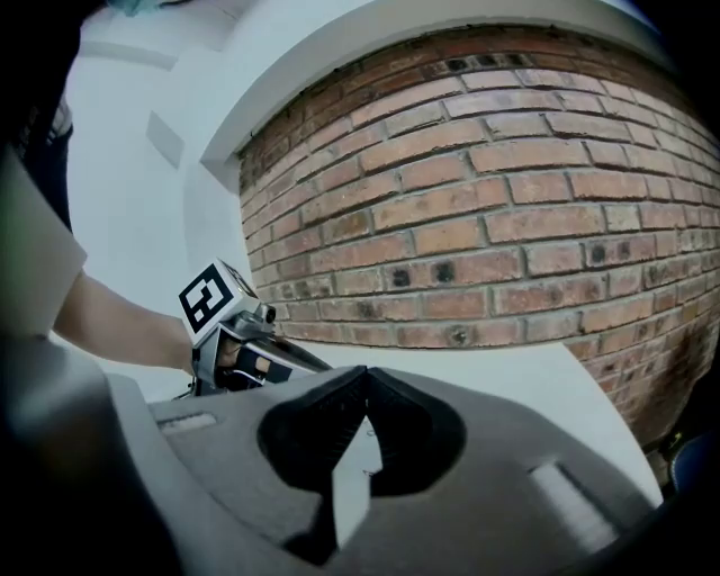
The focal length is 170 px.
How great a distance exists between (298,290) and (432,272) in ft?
1.101

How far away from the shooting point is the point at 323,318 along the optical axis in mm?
418

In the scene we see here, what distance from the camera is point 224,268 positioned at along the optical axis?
0.139m

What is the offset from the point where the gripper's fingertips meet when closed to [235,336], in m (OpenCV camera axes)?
(-0.105, -0.008, 0.018)

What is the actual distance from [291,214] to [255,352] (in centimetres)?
37.6

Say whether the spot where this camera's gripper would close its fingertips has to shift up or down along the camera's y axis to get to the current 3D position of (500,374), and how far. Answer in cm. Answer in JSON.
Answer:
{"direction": "down", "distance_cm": 8.5}

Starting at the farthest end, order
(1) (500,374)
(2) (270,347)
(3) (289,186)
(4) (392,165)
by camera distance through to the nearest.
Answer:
(3) (289,186) → (4) (392,165) → (1) (500,374) → (2) (270,347)

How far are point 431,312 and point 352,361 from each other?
22.1 centimetres

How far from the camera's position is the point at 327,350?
16.87 inches

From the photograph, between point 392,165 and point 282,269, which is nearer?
point 392,165

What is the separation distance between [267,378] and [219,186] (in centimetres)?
69.3

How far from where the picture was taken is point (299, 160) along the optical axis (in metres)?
0.363

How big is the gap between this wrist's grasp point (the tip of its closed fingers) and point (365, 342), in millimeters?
281

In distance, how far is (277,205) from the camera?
0.422m

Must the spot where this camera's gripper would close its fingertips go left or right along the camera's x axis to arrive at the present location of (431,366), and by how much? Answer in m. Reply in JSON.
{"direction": "right", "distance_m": 0.130}

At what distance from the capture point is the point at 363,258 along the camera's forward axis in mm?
338

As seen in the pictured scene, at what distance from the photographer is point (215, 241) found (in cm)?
45.1

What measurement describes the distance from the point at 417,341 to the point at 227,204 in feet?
2.408

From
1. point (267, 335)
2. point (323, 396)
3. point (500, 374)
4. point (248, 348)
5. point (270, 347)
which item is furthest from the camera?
point (500, 374)

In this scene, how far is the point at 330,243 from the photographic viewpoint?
367mm

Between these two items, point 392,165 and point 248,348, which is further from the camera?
point 392,165

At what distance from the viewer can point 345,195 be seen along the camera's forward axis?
329 mm

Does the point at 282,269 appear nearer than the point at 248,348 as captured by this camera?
No

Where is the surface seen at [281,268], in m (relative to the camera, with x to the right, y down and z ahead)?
(-0.233, -0.047, 0.455)

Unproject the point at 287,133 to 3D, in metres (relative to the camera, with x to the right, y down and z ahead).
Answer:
(-0.217, -0.432, 0.364)

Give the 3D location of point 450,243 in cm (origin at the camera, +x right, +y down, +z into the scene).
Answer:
(14.6, -6.9, 26.3)

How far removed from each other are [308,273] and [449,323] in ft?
1.092
